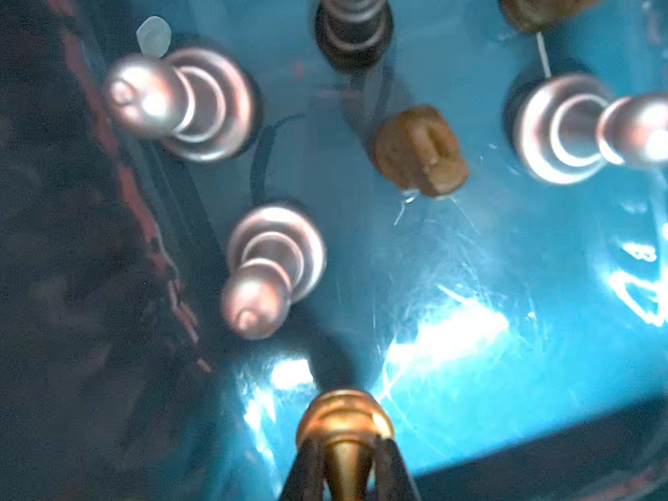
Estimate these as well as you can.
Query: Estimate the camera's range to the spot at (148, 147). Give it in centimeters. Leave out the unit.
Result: 10.3
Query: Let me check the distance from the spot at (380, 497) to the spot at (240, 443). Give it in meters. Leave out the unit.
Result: 0.058
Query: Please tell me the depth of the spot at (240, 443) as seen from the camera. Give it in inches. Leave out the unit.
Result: 4.8
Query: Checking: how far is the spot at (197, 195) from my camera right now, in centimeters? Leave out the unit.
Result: 10.7
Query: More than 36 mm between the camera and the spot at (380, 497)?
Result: Yes
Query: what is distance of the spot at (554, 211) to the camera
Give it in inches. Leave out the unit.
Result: 4.3
